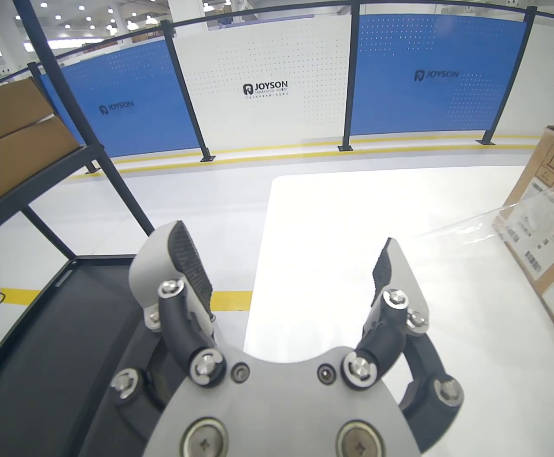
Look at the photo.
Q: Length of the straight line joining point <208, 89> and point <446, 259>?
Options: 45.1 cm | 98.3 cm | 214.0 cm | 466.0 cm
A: 214.0 cm
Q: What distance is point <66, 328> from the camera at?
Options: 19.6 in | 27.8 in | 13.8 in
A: 19.6 in
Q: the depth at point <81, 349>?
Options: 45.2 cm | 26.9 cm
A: 45.2 cm
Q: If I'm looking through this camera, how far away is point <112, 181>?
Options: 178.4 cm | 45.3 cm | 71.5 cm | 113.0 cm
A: 45.3 cm
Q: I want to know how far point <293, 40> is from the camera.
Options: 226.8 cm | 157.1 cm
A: 157.1 cm
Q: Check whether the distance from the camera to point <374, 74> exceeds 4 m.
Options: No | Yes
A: No
